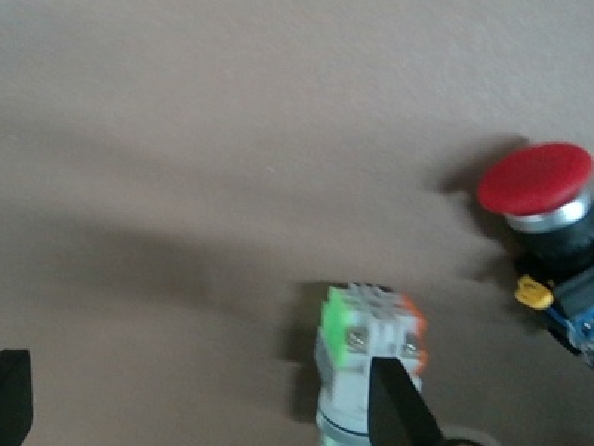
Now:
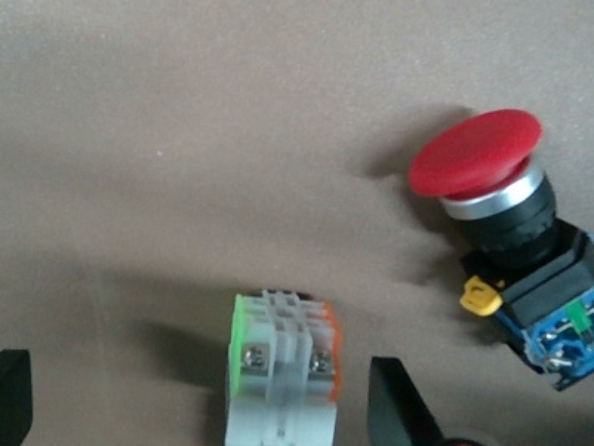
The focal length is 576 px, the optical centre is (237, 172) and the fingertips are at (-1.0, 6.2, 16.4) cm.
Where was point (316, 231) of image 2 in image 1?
[392, 235]
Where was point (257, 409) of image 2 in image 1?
[356, 380]
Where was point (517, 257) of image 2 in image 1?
[566, 261]
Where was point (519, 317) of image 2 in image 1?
[565, 310]
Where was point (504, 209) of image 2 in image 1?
[560, 227]
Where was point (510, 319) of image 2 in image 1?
[556, 311]
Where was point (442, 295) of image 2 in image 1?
[497, 290]
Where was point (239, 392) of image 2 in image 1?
[342, 366]
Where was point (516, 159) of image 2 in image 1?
[571, 187]
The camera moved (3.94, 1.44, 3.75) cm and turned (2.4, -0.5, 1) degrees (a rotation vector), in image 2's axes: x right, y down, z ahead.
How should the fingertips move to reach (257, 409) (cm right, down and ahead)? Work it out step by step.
In image 1: (356, 380)
Lens distortion: small
With the camera's turn undone = (356, 380) rotated by (-2.4, 0.5, -1) degrees = (367, 406)
Disparity in x = 367 - 257 = 110 px
Pixels from centre = 367 - 237 = 130 px
Depth = (focal length * move right - pixels from centre * move ahead) / disparity = (576 * 3.94 - 130 * 3.75) / 110 = (2269.44 - 487.5) / 110 = 1781.94 / 110 = 16.2 cm
Right of the camera = (x - centre x) * depth / focal length = (257 - 237) * 16.2 / 576 = 0.6 cm
Down from the camera = (y - centre y) * depth / focal length = (409 - 172) * 16.2 / 576 = 6.7 cm
From the fingertips = (right, down, depth) - fingertips = (0.6, 6.7, 16.2) - (-1.0, 6.2, 16.4) = (1.6, 0.5, -0.2) cm
Between the fingers? yes
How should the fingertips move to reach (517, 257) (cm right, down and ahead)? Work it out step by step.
In image 1: (566, 261)
Lens distortion: small
With the camera's turn undone = (566, 261) rotated by (-2.4, 0.5, -1) degrees = (577, 281)
Disparity in x = 577 - 517 = 60 px
Pixels from centre = 577 - 237 = 340 px
Depth = (focal length * move right - pixels from centre * move ahead) / disparity = (576 * 3.94 - 340 * 3.75) / 60 = (2269.44 - 1275) / 60 = 994.44 / 60 = 16.6 cm
Right of the camera = (x - centre x) * depth / focal length = (517 - 237) * 16.6 / 576 = 8.1 cm
Down from the camera = (y - centre y) * depth / focal length = (257 - 172) * 16.6 / 576 = 2.4 cm
From the fingertips = (right, down, depth) - fingertips = (8.1, 2.4, 16.6) - (-1.0, 6.2, 16.4) = (9.1, -3.8, 0.2) cm
Between the fingers? no
